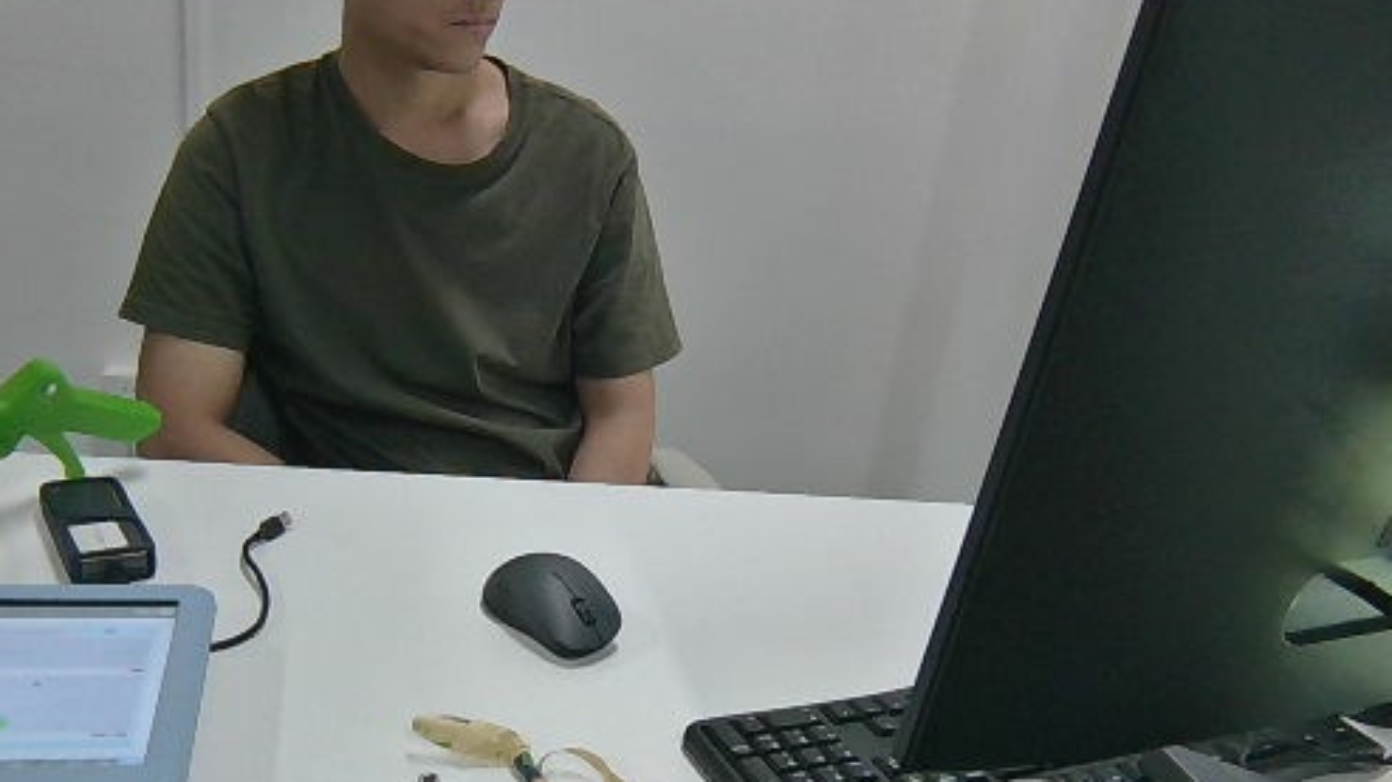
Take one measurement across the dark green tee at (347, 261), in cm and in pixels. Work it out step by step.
Physical size: about 48.8 cm
Edge pixels: (143, 248), (661, 281)
Size in pixels = sqrt((661 - 143)^2 + (281 - 248)^2) = 519 px
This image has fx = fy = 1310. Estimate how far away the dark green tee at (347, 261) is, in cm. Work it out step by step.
Depth = focal length * physical size / size in pixels = 1310 * 48.8 / 519 = 123.2 cm
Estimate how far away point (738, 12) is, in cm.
212.8
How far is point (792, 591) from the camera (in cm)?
96.2
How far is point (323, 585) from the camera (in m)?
0.878
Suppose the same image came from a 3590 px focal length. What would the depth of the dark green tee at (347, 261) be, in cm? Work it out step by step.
Depth = focal length * physical size / size in pixels = 3590 * 48.8 / 519 = 337.6 cm
